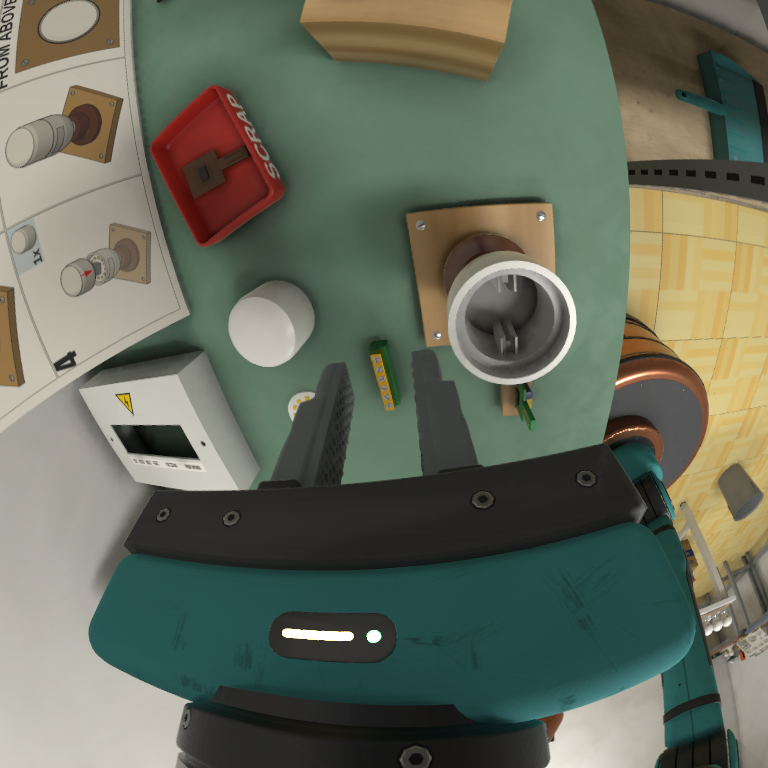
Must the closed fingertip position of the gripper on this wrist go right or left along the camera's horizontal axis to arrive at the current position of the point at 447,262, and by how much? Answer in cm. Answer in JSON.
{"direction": "right", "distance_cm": 4.3}

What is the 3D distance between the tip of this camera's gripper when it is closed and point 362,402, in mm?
157

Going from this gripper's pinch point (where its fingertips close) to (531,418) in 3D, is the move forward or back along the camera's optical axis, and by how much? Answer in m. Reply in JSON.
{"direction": "forward", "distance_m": 0.070}

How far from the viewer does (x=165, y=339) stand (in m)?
0.305

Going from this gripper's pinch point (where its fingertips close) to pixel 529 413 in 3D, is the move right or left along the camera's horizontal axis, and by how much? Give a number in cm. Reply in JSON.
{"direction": "right", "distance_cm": 10.5}

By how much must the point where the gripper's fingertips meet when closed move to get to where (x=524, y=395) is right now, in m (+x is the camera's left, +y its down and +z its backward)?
(-0.105, 0.012, -0.086)

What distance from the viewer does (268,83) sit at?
171mm

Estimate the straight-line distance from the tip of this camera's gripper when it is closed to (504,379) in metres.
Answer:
0.059

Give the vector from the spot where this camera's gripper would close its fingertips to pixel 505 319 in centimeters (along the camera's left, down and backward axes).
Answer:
(-6.9, -3.2, -2.8)

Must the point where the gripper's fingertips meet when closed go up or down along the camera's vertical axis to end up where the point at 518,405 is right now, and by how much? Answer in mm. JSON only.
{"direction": "down", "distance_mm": 21}

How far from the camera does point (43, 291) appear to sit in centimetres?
16.6

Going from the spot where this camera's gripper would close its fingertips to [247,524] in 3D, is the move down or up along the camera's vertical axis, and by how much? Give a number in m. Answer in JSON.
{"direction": "down", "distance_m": 0.032}

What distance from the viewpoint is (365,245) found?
23.3cm

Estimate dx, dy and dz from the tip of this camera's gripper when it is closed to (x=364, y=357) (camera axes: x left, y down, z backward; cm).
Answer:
(1.5, -1.8, -13.0)

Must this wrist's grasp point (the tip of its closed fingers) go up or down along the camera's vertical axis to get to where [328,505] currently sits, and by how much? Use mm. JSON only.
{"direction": "down", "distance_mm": 27}

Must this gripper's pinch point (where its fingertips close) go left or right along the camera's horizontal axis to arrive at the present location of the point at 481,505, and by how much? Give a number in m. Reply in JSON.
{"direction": "right", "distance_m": 0.018}

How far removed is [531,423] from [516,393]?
3.8cm

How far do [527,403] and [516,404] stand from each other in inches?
1.10

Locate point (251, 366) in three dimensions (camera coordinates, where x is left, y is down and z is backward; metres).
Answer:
(0.125, -0.017, -0.306)

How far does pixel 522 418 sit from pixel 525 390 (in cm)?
2.6
